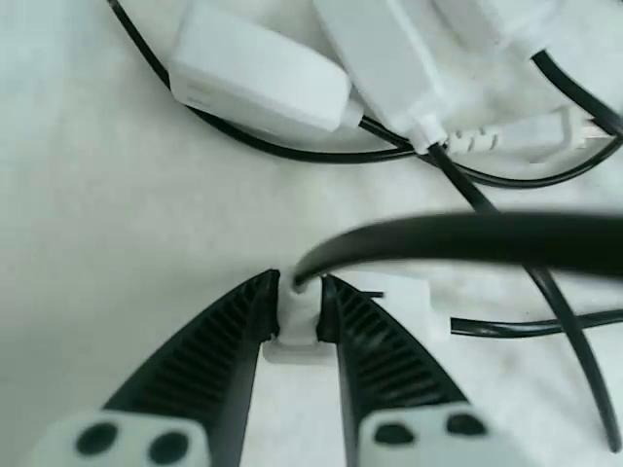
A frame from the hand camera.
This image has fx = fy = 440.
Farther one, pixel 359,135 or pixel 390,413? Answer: Pixel 359,135
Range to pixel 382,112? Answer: 11.5 cm
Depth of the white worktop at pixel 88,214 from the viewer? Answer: 13.3 cm
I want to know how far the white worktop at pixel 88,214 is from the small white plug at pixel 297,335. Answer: 7.3 cm
